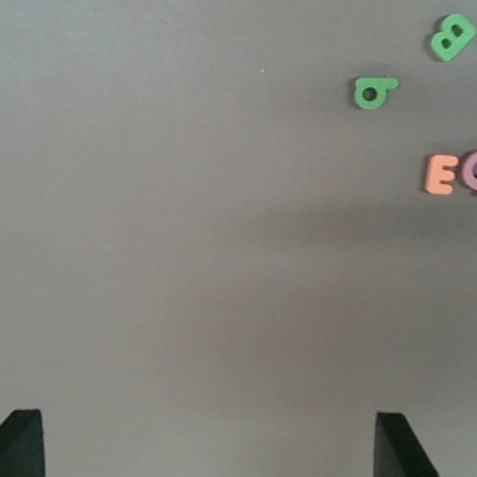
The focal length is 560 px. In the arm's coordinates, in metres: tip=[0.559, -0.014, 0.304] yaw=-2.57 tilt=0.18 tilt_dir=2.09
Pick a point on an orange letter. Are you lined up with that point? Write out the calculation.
Orange letter: at (440, 166)
Where the gripper would land: (234, 206)
Offset right in the picture ~ 0.167 m
Offset up in the picture ~ 0.032 m
Picture right, in the arm's axes = (cos(yaw), sin(yaw)) = (cos(-2.57), sin(-2.57)) = (-0.841, -0.541)
Picture up, in the arm's axes = (-sin(yaw), cos(yaw)) = (0.541, -0.841)
Move = offset right * picture right + offset up * picture up = 0.167 * (-0.841, -0.541) + 0.032 * (0.541, -0.841) = (-0.123, -0.117) m
Target = tip + move = (0.559, -0.014) + (-0.123, -0.117) = (0.436, -0.131) m
Distance to move = sqrt((-0.123)**2 + (-0.117)**2) = 0.170 m
Lined up (within 0.02 m)? 0.170 >= 0.02, so no
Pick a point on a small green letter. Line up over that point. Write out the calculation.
Small green letter: at (457, 32)
Where the gripper would land: (234, 206)
Offset right in the picture ~ 0.173 m
Offset up in the picture ~ 0.135 m
Picture right, in the arm's axes = (cos(yaw), sin(yaw)) = (cos(-2.57), sin(-2.57)) = (-0.841, -0.541)
Picture up, in the arm's axes = (-sin(yaw), cos(yaw)) = (0.541, -0.841)
Move = offset right * picture right + offset up * picture up = 0.173 * (-0.841, -0.541) + 0.135 * (0.541, -0.841) = (-0.072, -0.207) m
Target = tip + move = (0.559, -0.014) + (-0.072, -0.207) = (0.487, -0.221) m
Distance to move = sqrt((-0.072)**2 + (-0.207)**2) = 0.219 m
Lined up before moving (within 0.02 m)? 0.219 >= 0.02, so no
